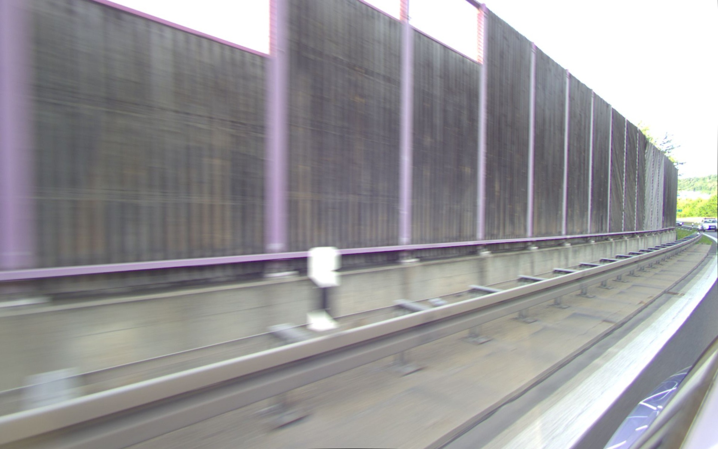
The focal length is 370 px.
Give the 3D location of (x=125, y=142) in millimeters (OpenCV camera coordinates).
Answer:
(-1785, -580, 2893)

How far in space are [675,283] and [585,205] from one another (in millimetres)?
2567

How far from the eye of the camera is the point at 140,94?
2.93 m

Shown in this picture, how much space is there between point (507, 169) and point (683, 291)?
5.14 meters

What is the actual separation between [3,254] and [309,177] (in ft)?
8.17

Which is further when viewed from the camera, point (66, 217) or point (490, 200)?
point (490, 200)

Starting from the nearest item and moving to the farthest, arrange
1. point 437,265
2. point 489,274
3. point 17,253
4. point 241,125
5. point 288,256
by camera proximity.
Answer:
point 17,253 → point 241,125 → point 288,256 → point 437,265 → point 489,274

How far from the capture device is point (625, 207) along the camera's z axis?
42.4 ft

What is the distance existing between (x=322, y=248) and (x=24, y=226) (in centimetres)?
255

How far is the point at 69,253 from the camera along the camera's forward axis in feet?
8.81

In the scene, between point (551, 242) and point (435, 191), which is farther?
point (551, 242)

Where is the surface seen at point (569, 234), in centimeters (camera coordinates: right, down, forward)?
(536, 33, 924)

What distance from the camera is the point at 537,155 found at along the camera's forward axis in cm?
787

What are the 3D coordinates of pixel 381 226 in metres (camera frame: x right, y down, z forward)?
(0.35, 0.08, 4.80)

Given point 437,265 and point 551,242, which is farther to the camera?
point 551,242

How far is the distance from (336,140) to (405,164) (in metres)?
1.18

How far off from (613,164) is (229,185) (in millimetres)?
12685

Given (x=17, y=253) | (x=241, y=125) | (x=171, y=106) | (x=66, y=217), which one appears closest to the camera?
(x=17, y=253)

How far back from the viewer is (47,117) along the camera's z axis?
2611mm

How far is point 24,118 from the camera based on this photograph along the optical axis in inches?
99.5

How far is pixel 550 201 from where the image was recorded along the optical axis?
832cm

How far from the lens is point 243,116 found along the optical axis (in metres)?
3.50

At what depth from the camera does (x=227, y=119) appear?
11.2ft
